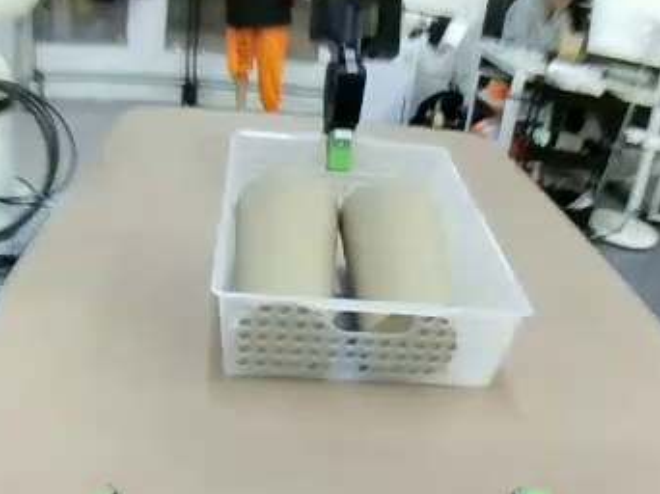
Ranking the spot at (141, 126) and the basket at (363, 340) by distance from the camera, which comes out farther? the spot at (141, 126)
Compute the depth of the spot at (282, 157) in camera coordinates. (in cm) about 68.0 centimeters
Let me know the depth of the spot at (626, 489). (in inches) about 16.2 inches
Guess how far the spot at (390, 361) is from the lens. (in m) about 0.477 meters
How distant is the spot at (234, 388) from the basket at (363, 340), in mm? about 94 millimeters
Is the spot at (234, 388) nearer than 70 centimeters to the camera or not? yes
